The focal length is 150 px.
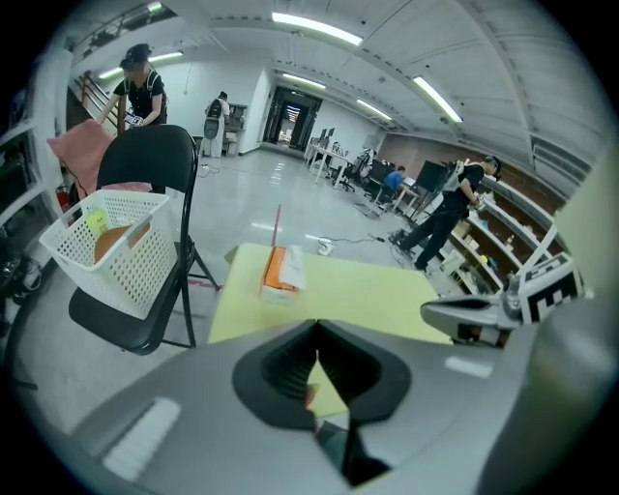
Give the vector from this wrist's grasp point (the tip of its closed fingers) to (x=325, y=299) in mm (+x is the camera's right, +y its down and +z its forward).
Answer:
(26, 109, 322)

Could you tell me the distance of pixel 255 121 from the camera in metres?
3.211

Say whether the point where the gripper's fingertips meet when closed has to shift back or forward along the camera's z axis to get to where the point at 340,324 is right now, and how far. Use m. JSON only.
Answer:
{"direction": "back", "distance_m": 0.025}

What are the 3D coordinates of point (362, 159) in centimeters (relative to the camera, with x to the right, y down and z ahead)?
(115.9, -213.4, 313.6)

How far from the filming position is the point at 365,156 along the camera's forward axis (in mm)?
3065

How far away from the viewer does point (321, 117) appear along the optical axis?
4.100 metres

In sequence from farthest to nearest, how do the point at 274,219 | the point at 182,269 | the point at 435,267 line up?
the point at 435,267, the point at 274,219, the point at 182,269

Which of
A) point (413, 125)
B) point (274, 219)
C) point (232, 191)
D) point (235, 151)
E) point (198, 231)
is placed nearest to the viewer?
point (198, 231)

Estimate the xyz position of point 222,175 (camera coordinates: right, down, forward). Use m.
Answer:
(-1.459, -1.138, 1.964)

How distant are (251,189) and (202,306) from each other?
165.7 centimetres

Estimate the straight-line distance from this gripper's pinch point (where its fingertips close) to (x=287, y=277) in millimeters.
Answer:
258

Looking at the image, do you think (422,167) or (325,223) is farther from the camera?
(422,167)

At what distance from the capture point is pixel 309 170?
3.895 meters

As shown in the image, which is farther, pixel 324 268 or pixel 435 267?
pixel 435 267

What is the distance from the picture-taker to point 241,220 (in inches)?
50.14

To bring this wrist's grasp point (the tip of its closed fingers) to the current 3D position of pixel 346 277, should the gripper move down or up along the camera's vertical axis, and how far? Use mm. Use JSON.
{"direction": "down", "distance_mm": 65}

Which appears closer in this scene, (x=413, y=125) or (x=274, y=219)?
(x=274, y=219)

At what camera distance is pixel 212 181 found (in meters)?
1.713

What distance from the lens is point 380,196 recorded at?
7.852ft

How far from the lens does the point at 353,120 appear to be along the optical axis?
411.2 centimetres

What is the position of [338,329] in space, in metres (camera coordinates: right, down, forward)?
(0.014, 0.049, 0.079)

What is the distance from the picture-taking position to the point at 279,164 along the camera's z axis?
342.0cm

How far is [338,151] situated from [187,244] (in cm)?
354.6

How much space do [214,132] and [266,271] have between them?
11.694ft

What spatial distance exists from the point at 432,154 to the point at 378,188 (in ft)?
9.284

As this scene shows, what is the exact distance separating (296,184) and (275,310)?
263.2 centimetres

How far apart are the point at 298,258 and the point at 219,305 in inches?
9.35
